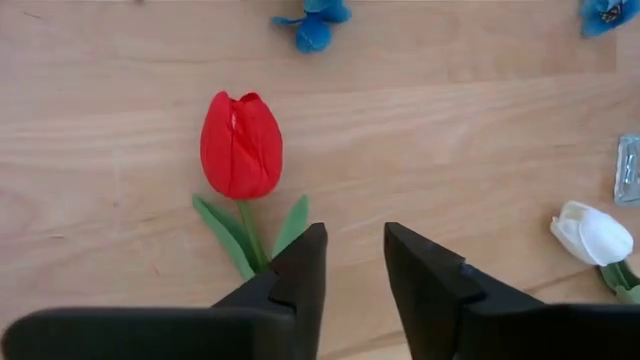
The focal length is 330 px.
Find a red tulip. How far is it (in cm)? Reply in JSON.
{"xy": [241, 138], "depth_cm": 13.2}
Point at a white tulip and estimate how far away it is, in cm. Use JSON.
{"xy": [596, 239], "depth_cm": 20.1}
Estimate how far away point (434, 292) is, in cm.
6.5
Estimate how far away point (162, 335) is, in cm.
3.5
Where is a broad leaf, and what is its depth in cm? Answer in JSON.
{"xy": [298, 216], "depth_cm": 16.3}
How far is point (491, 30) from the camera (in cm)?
19.7
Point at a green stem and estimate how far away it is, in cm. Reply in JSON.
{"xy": [254, 234], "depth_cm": 16.4}
